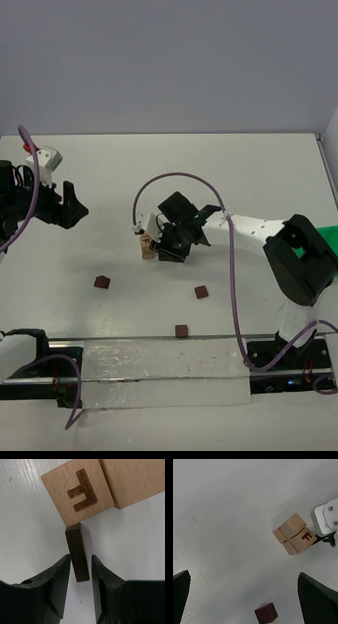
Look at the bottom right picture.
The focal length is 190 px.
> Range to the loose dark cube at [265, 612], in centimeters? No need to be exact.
37 centimeters
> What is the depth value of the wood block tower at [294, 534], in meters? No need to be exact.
0.34 meters
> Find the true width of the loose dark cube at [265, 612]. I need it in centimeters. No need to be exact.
4 centimeters
